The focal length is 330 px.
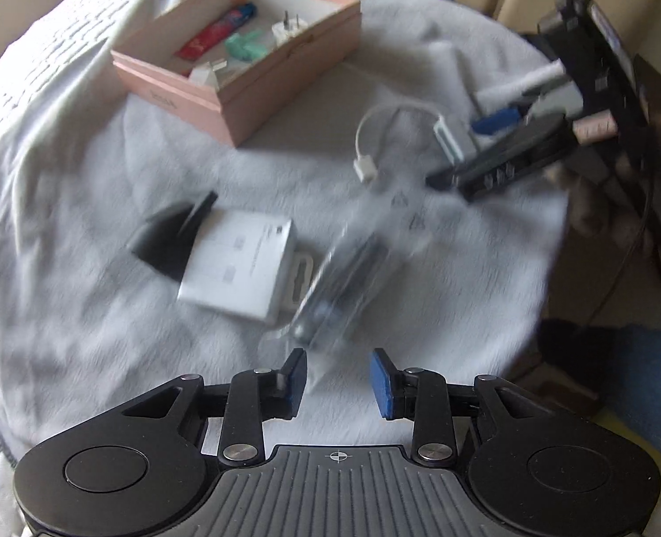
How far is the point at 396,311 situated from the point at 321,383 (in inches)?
2.74

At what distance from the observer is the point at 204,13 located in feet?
0.99

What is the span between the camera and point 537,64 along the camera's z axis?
28.2cm

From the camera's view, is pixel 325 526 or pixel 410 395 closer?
pixel 325 526

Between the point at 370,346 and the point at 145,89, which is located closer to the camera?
the point at 370,346

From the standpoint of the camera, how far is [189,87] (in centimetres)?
22.0

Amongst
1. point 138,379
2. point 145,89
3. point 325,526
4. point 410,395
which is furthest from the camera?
point 145,89

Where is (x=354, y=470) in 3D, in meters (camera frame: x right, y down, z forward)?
(0.005, 0.039, 0.056)

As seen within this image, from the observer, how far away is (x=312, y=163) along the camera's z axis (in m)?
0.26

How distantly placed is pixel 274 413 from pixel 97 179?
0.30 metres

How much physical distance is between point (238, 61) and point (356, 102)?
0.15m

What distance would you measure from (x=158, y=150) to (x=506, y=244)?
31.6 centimetres

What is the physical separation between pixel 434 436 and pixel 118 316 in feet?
0.81

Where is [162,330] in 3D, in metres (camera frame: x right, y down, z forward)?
(-0.123, 0.044, 0.216)

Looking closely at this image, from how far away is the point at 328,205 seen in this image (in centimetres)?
24.5

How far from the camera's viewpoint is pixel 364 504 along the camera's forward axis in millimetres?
46

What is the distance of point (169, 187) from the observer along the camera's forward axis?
256 millimetres

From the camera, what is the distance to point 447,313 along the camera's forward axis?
0.22 meters

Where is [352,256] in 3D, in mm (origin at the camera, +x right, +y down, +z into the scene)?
(15, -8, 226)

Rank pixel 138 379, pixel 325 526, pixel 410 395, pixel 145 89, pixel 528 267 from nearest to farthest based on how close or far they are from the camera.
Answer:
pixel 325 526, pixel 410 395, pixel 138 379, pixel 528 267, pixel 145 89

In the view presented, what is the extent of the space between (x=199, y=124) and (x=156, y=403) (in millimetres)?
264

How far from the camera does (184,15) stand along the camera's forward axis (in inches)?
11.11
